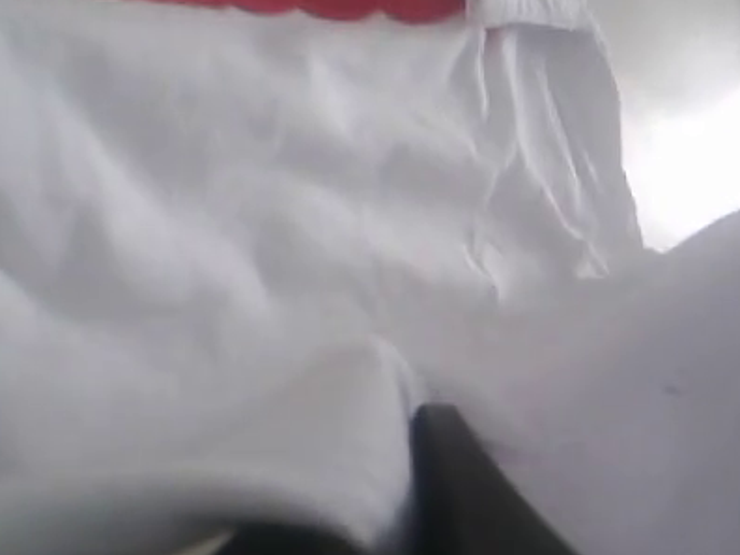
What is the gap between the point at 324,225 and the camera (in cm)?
28.1

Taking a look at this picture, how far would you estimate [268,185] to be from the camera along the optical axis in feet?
0.882

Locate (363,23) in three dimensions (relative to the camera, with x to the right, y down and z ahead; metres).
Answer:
(-0.002, -0.084, 0.304)

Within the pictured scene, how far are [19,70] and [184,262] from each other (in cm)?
6.1

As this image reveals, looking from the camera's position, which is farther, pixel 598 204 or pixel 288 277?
pixel 598 204

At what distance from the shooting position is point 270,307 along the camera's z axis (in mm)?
264

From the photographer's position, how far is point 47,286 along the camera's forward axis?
0.223 m

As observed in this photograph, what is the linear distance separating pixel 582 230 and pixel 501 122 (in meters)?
0.058

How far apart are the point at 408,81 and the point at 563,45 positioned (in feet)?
0.305

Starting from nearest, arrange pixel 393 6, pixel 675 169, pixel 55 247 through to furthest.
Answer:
1. pixel 55 247
2. pixel 393 6
3. pixel 675 169

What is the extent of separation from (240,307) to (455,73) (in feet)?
0.420

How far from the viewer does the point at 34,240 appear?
0.725 ft

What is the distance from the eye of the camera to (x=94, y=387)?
0.734ft

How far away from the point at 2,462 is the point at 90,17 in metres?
0.112

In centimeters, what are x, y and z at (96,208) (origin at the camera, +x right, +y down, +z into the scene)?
(-6.8, -1.7, 23.1)

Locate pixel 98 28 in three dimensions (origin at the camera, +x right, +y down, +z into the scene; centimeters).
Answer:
(-6.9, -6.4, 23.9)

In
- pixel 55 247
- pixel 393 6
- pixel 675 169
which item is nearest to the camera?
pixel 55 247

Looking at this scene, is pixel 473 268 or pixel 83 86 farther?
pixel 473 268

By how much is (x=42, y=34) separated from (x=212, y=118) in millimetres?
48

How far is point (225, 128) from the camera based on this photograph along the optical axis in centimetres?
25.9

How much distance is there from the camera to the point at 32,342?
0.218m

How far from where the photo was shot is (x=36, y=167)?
0.222 m

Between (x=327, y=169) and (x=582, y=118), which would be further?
(x=582, y=118)
